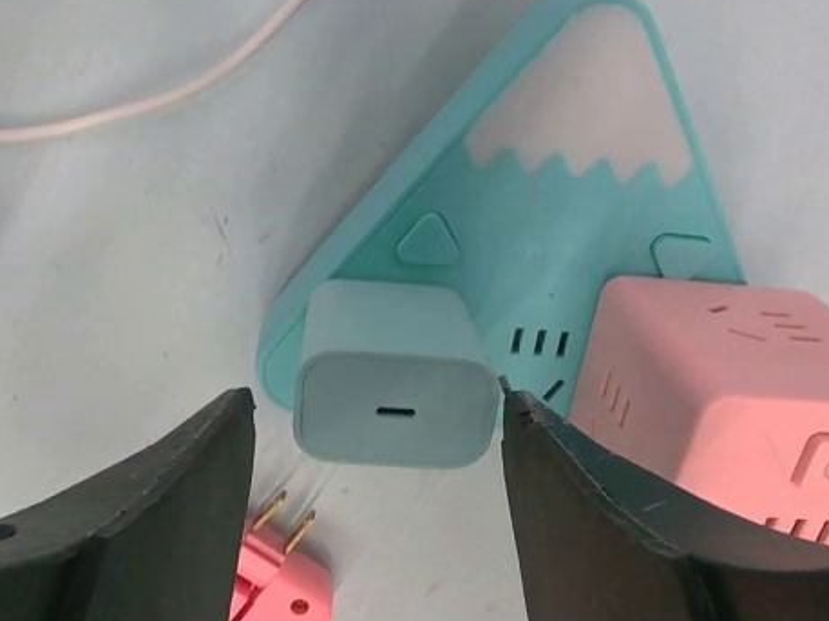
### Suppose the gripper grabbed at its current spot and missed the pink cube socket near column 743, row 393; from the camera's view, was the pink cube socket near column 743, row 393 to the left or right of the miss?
Right.

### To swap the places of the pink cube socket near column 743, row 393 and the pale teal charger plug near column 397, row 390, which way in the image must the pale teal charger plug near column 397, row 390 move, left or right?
Right.

